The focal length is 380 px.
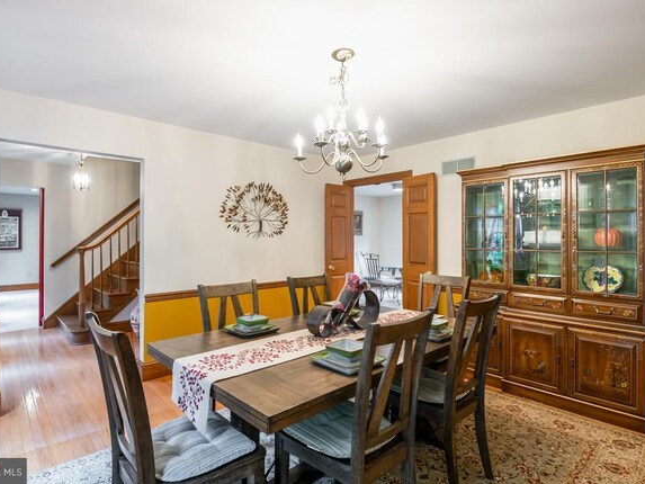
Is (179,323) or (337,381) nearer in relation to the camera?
(337,381)

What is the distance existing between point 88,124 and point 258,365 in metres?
2.76

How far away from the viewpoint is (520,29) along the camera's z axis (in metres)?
2.08

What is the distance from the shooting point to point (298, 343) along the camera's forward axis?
211 centimetres

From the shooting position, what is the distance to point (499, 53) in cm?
233

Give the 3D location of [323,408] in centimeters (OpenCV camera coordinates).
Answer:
(0, 64, 144)

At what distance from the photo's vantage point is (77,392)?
3.25m

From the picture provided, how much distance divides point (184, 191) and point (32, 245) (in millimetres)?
7739

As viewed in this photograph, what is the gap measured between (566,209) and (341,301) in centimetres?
218

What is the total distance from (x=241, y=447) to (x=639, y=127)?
12.1 ft

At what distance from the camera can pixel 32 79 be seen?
2.62 m

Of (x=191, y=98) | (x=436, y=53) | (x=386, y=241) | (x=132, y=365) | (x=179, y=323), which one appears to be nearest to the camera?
(x=132, y=365)

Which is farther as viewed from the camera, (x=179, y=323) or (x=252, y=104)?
(x=179, y=323)

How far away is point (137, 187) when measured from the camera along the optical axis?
21.1 ft

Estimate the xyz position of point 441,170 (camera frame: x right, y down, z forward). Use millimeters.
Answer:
(1328, -799, 4246)

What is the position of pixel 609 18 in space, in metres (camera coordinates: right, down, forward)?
(1.47, -1.15, 1.99)

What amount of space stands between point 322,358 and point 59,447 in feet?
6.51

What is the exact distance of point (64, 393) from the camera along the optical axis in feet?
10.6

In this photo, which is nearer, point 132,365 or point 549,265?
point 132,365

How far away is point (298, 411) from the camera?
4.46 feet

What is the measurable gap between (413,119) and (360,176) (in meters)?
1.60

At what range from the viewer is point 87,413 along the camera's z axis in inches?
113

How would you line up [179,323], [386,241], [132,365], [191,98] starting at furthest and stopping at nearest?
[386,241], [179,323], [191,98], [132,365]
